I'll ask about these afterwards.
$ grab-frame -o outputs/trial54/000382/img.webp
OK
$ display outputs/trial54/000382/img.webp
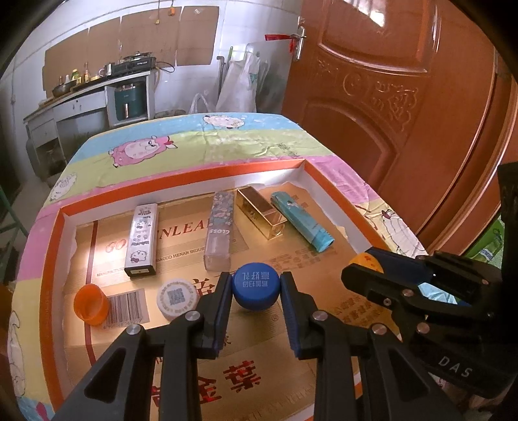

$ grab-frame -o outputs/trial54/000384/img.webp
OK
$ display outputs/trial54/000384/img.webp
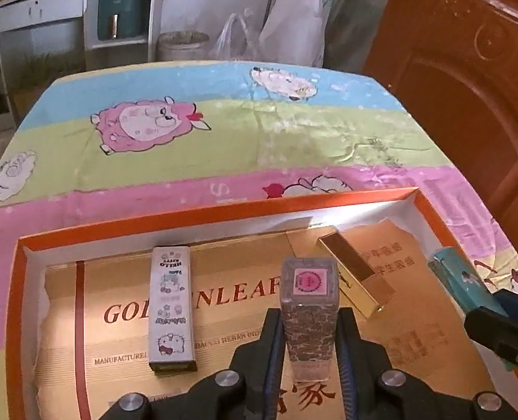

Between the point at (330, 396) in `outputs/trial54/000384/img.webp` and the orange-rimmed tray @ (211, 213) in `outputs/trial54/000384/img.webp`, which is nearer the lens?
Going with the point at (330, 396) in `outputs/trial54/000384/img.webp`.
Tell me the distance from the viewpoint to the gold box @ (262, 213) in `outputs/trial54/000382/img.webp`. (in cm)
That's 17.7 cm.
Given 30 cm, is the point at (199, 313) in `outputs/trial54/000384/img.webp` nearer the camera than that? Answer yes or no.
Yes.
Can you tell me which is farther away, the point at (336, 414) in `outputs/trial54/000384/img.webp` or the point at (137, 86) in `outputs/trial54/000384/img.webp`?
The point at (137, 86) in `outputs/trial54/000384/img.webp` is the more distant one.
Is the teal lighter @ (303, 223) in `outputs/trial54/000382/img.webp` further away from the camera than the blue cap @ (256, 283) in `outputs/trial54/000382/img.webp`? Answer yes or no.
Yes.
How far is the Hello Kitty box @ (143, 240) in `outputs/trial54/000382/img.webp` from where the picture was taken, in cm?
The camera is 14.4 cm from the Hello Kitty box @ (143, 240) in `outputs/trial54/000382/img.webp`.
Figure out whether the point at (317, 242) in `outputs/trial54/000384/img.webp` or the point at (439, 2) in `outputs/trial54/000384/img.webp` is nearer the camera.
Going with the point at (317, 242) in `outputs/trial54/000384/img.webp`.
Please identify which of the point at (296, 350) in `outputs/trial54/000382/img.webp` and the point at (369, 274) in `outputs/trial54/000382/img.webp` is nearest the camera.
the point at (296, 350) in `outputs/trial54/000382/img.webp`
